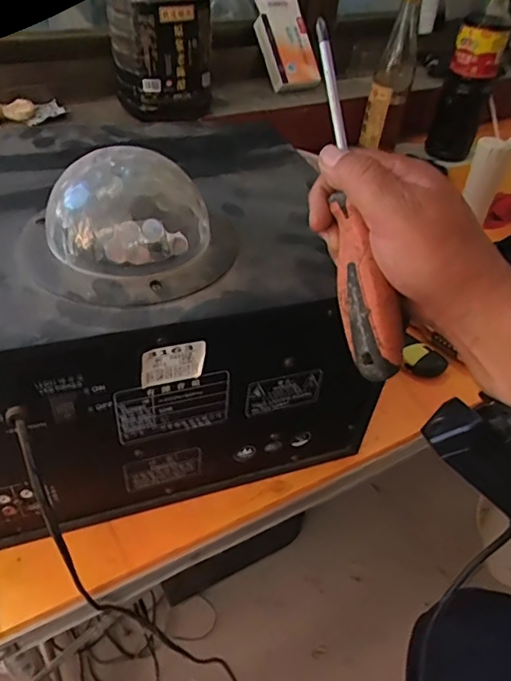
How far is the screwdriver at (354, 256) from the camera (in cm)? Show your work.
Edge pixels: (315, 25), (386, 380)
Real size across the view ≈ 20.5 cm
Size in the image = √((386 − 315)² + (380 − 25)²) = 362 px
Focal length ≈ 520 px
Depth = focal length × real size ÷ size in the image = 520 × 20.5 ÷ 362 = 29.4 cm
